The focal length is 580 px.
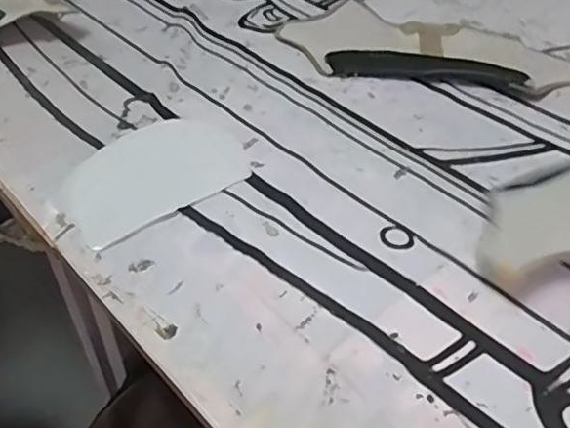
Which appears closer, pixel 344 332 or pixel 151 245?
pixel 344 332

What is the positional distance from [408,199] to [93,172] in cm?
30.1

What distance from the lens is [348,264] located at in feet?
1.622

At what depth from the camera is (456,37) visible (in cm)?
75.6

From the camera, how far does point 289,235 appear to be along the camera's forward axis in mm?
524

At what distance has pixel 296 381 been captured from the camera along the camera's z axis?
1.354ft

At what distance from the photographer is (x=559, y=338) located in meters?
0.453

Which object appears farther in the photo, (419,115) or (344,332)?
(419,115)

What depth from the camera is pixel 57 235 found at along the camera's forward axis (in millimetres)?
504

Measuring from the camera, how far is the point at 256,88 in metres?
0.685

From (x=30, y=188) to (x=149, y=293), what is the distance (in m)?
0.169

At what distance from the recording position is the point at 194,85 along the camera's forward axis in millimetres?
681

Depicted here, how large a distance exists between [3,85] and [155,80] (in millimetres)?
179

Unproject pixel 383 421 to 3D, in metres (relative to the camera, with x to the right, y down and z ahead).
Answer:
(0.067, 0.142, 0.393)

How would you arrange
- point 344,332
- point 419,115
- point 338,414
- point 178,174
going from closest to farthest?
point 338,414, point 344,332, point 178,174, point 419,115

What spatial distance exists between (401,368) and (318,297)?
3.42 inches

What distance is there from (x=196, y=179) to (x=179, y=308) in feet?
0.489

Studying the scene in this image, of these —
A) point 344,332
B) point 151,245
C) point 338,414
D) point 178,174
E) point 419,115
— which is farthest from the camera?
point 419,115

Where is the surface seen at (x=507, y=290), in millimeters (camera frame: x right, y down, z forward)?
(177, 62, 473)

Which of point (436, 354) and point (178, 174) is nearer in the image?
point (436, 354)

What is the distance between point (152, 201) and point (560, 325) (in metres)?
0.358

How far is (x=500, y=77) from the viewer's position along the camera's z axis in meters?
0.690

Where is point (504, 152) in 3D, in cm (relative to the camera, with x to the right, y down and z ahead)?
(22.3, -6.1, 61.6)
